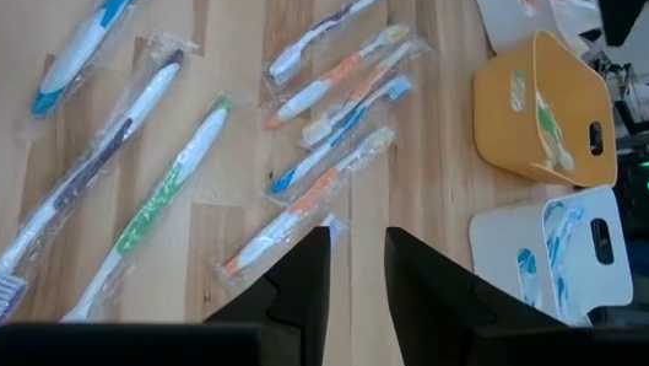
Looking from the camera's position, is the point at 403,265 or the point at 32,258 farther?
the point at 32,258

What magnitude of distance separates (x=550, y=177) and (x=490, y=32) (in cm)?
19.7

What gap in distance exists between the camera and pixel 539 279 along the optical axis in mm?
367

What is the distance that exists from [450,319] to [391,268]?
32 millimetres

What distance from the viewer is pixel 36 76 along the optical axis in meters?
0.205

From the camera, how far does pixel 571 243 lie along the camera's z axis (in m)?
0.508

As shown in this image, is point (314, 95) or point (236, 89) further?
point (314, 95)

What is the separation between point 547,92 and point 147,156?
536mm

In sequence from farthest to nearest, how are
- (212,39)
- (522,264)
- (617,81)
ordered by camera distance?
(617,81)
(522,264)
(212,39)

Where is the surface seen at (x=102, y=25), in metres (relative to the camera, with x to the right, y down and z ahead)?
(-0.128, -0.091, 0.225)

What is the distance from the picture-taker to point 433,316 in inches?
2.82

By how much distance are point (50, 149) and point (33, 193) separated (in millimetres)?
24

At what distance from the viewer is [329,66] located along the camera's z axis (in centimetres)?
33.2

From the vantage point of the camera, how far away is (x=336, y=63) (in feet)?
1.108

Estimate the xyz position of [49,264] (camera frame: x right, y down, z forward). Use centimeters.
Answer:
(-13.9, 4.1, 19.9)

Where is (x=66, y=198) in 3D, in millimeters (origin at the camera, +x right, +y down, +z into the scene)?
(-136, 8, 207)

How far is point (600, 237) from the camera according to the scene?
19.39 inches

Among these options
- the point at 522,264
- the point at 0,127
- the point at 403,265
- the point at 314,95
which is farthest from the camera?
the point at 522,264

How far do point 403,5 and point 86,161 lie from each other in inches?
13.01

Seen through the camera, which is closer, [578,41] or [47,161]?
[47,161]

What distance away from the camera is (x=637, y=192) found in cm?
256.9

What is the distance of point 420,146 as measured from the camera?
393mm

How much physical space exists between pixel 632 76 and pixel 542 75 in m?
3.651
